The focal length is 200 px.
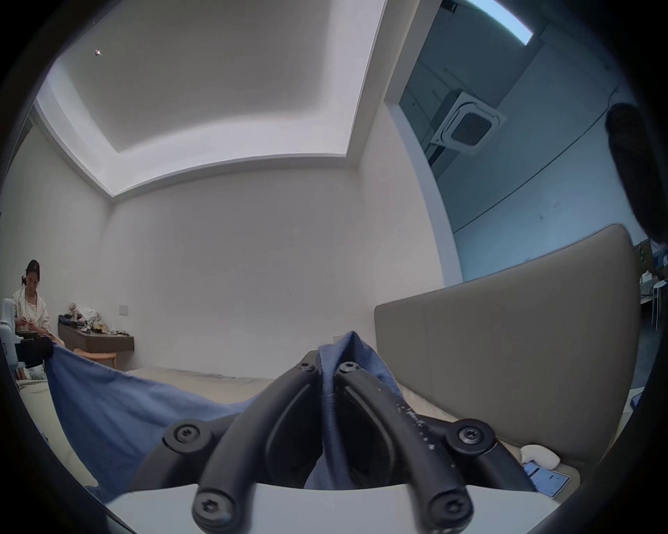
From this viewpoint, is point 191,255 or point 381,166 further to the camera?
point 191,255

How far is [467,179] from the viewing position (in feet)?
14.693

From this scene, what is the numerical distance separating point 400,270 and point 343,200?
933 millimetres

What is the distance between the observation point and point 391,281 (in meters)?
1.290

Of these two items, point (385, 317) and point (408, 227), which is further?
point (385, 317)

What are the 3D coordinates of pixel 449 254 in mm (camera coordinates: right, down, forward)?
(511, -57, 783)

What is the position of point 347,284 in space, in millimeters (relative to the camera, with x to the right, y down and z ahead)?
(101, 135, 1561)

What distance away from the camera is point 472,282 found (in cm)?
52.4

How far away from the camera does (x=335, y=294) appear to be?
1.531 meters

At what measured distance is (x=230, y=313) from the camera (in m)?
1.382

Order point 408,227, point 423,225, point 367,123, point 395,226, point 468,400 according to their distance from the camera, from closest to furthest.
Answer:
point 468,400 → point 423,225 → point 408,227 → point 395,226 → point 367,123

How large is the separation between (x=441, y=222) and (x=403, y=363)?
0.757m

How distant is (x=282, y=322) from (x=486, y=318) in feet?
4.294

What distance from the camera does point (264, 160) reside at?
1628 mm

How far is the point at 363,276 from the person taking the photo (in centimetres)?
159.5

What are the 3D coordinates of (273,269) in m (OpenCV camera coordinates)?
(-0.480, 0.016, 1.518)

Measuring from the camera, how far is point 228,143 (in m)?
1.532

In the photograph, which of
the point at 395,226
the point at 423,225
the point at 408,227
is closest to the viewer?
the point at 423,225

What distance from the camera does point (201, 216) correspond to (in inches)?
61.00

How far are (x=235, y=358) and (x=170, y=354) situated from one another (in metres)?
0.656

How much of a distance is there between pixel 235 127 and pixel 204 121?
331mm

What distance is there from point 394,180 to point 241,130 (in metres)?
1.482

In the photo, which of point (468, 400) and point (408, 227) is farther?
point (408, 227)
